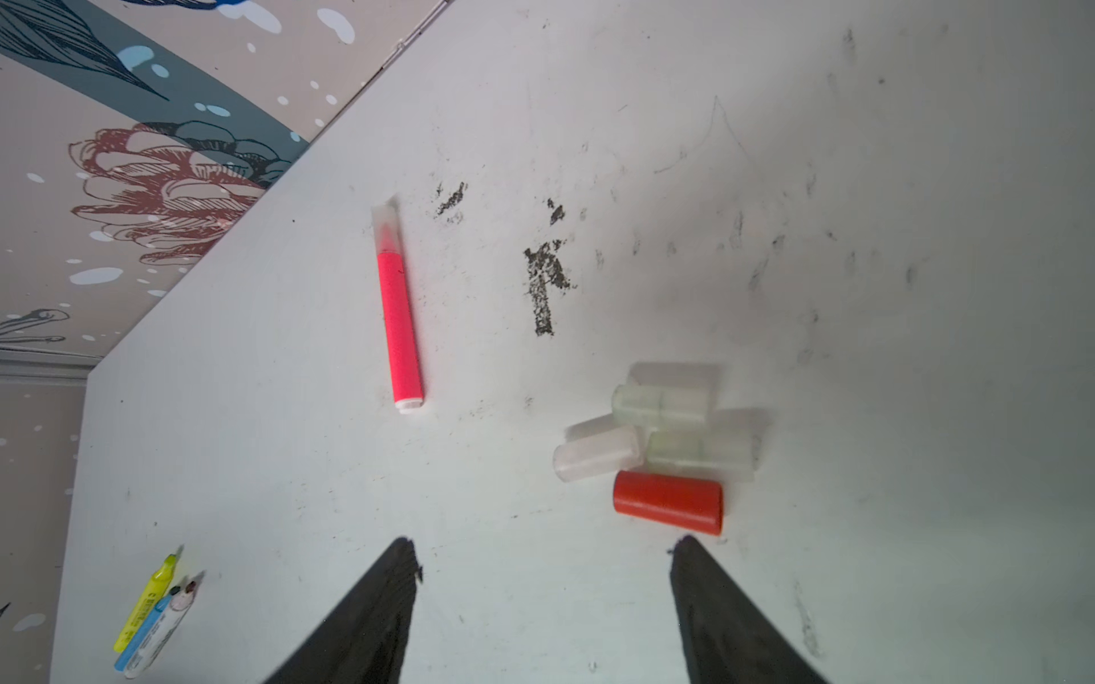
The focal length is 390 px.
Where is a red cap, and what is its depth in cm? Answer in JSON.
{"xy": [682, 502], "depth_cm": 13.9}
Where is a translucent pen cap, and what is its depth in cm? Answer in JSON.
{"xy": [385, 219], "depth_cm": 26.6}
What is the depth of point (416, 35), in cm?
32.3
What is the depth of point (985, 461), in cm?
11.2
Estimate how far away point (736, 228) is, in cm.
15.5
